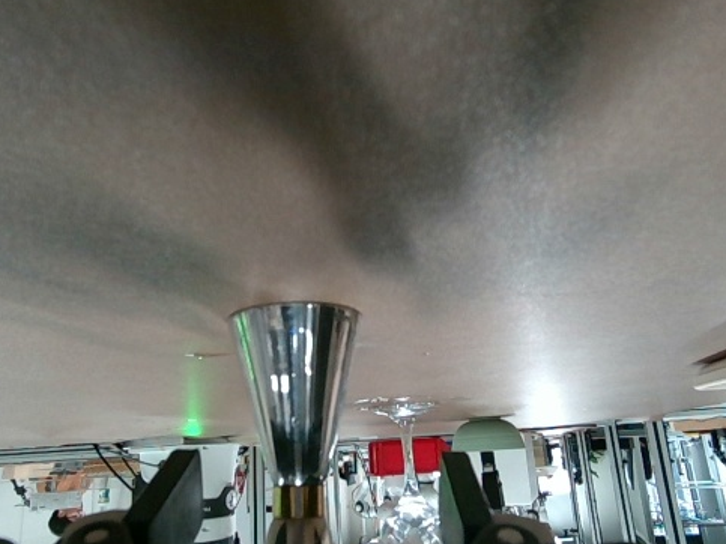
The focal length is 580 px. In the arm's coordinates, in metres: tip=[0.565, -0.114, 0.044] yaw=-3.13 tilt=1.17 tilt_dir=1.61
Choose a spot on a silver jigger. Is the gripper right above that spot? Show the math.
Silver jigger: at (295, 364)
Where the gripper would land: (318, 498)
Error right in the picture ≈ -0.004 m
Error up in the picture ≈ 0.011 m
Picture right, in the arm's axes = (cos(yaw), sin(yaw)) = (cos(-3.13), sin(-3.13)) = (-1.000, -0.012)
Picture up, in the arm's axes = (-sin(yaw), cos(yaw)) = (0.012, -1.000)
Move = error right · picture right + error up · picture up = -0.004 · (-1.000, -0.012) + 0.011 · (0.012, -1.000) = (0.004, -0.011) m
New position = tip + move = (0.565, -0.114) + (0.004, -0.011) = (0.569, -0.125) m
Length of the move = √(0.004² + (-0.011)²) = 0.012 m
Lined up (within 0.02 m)? 0.012 < 0.02, so yes
